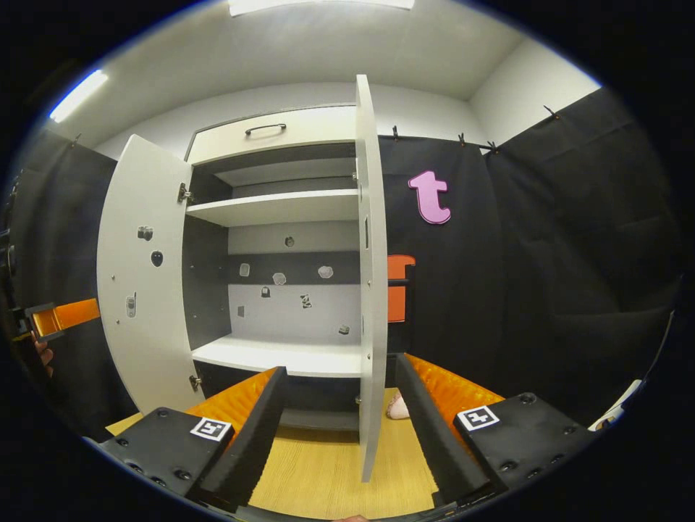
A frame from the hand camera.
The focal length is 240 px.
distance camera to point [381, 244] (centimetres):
9.2
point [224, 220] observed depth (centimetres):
26.6
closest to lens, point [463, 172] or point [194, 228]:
point [194, 228]
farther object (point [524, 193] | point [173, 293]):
point [524, 193]
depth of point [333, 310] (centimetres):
31.3
